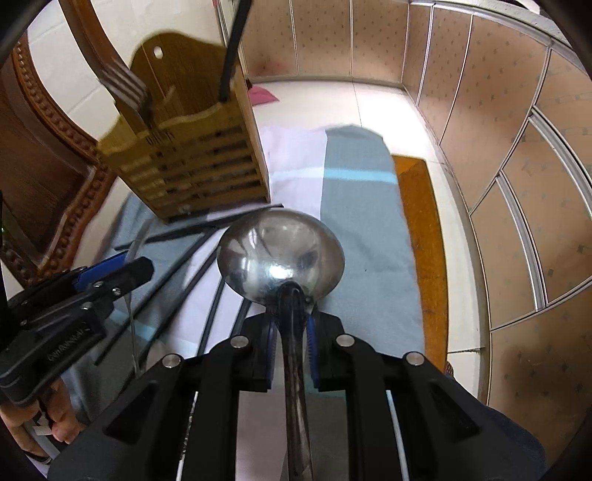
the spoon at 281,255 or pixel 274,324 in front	pixel 274,324
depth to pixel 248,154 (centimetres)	18.0
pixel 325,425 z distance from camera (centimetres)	12.7
